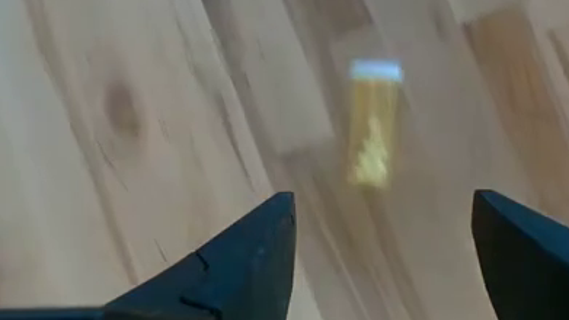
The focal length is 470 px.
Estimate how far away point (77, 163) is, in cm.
26.5
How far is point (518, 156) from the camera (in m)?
0.261
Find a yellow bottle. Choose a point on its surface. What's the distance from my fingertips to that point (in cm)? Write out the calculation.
Where the fingertips would meet: at (393, 207), depth ≈ 10.9 cm
Yellow bottle: at (374, 74), depth ≈ 26.6 cm
Forward = object depth − fingertip depth = 26.6 − 10.9 = 15.7 cm
Right of the fingertips ≈ 0.5 cm
Down from the fingertips ≈ -4.8 cm
Total distance = √(forward² + right² + down²) = √(15.7² + 0.5² + (-4.8)²) = 16.4 cm
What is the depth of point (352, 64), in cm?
26.7
